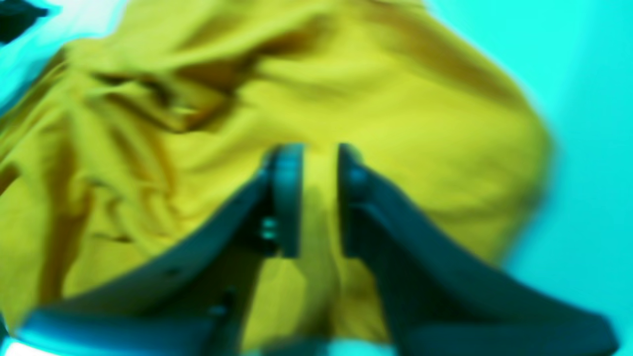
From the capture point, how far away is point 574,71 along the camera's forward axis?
16.6 cm

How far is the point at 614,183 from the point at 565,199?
2.8 centimetres

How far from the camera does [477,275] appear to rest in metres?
0.053

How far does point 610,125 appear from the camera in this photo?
0.510ft

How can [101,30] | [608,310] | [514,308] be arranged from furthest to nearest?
1. [101,30]
2. [608,310]
3. [514,308]

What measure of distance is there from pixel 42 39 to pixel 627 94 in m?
0.503

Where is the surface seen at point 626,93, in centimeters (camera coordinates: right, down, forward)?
(18.4, -5.1, 15.8)

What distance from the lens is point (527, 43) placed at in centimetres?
17.6

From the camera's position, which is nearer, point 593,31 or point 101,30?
point 593,31

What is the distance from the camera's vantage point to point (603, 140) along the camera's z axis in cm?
15.5

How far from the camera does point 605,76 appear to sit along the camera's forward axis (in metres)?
0.162

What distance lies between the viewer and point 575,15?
6.87 inches

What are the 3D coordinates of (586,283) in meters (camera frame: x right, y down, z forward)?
(0.142, 0.055, 0.140)

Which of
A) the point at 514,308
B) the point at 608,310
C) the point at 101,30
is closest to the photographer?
the point at 514,308

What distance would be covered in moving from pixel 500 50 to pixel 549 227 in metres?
0.116

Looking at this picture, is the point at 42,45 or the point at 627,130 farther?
the point at 42,45

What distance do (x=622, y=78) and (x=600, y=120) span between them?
32 mm

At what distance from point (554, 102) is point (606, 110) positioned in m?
0.028

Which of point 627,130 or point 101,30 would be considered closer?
point 627,130

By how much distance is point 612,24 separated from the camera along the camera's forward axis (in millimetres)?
168

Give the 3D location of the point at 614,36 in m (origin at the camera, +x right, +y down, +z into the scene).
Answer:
(0.187, -0.090, 0.166)

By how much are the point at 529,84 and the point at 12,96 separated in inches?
17.98

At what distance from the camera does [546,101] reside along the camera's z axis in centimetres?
16.6
